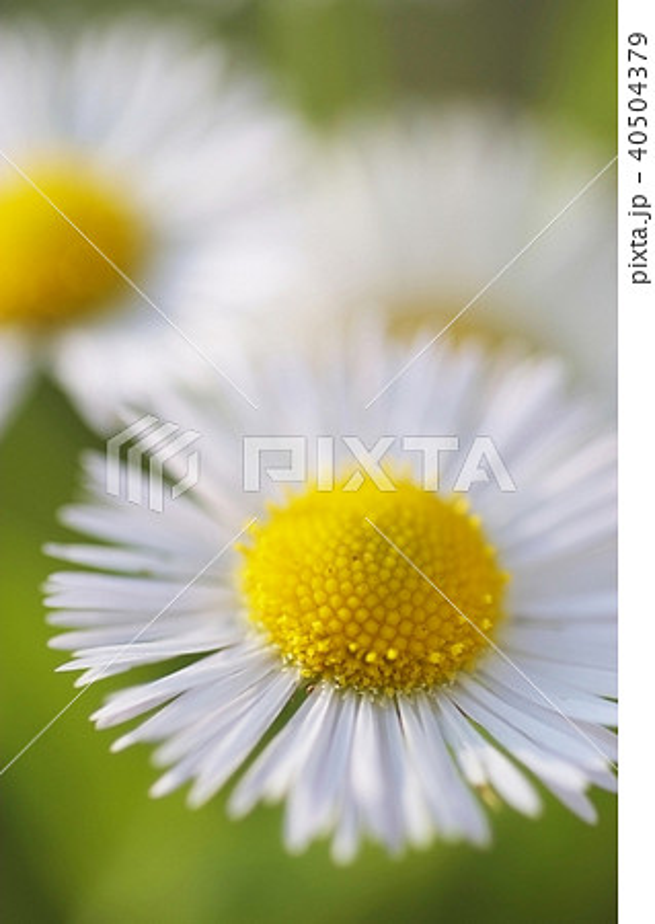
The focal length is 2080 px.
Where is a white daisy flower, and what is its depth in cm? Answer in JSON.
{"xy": [364, 600], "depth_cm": 6.9}
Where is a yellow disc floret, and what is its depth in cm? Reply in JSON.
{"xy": [374, 586], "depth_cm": 7.0}
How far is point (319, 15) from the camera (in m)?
0.100
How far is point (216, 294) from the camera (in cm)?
9.5
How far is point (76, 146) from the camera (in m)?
0.104
